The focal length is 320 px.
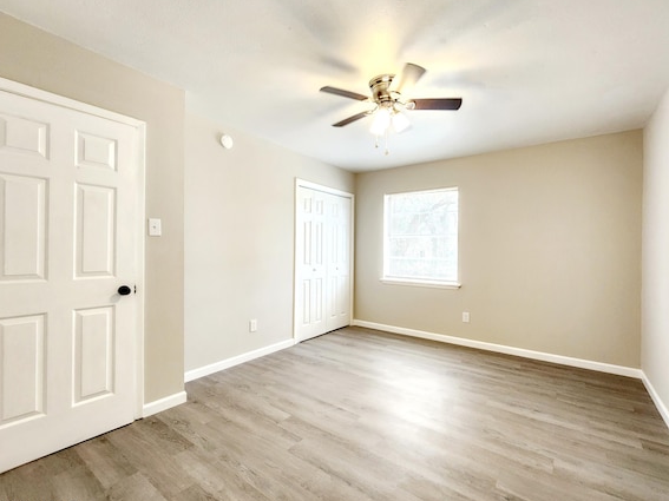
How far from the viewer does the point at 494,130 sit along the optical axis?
10.4ft

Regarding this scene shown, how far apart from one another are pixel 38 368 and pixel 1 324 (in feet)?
1.02

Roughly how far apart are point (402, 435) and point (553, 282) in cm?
255

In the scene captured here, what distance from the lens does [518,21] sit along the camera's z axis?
165 centimetres

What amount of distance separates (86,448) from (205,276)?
1.51 m

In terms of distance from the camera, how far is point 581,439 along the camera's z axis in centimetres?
205

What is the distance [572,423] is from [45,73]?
405cm

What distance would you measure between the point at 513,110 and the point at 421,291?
2472mm

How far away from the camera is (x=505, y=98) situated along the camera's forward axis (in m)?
2.49

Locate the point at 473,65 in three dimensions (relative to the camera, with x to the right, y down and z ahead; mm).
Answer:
(904, -1199, 2061)

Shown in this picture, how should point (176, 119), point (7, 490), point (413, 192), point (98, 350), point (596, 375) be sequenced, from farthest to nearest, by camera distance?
1. point (413, 192)
2. point (596, 375)
3. point (176, 119)
4. point (98, 350)
5. point (7, 490)

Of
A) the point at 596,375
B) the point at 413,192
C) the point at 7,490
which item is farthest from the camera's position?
the point at 413,192

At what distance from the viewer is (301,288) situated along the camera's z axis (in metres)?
4.15

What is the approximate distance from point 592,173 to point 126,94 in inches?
166

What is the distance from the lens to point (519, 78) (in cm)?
220

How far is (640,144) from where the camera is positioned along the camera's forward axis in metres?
3.04

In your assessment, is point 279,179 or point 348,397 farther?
point 279,179

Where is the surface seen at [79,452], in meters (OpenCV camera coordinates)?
(-1.51, 1.19, 1.92)

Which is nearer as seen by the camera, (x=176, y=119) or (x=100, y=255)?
(x=100, y=255)

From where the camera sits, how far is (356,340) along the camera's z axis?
4.27 meters

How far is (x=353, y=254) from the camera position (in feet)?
16.7

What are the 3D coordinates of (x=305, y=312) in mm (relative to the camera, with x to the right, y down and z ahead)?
(-383, 825, 4220)
